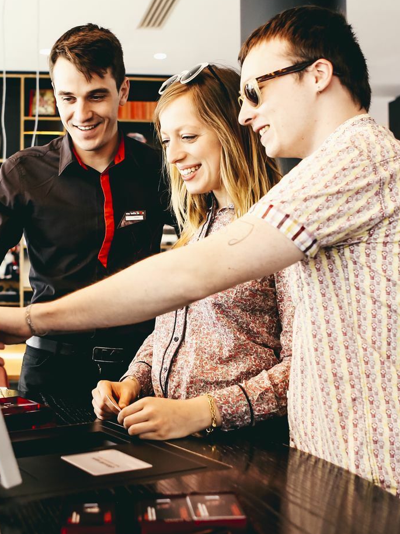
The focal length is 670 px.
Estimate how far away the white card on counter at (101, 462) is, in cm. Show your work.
Opposite edges: (61, 457), (151, 467)
True size ~ 13.4 cm
Apparent size = sqrt((151 - 61)**2 + (467 - 457)**2) = 91 px
Distance = focal length * true size / apparent size = 670 * 13.4 / 91 = 98.7 cm
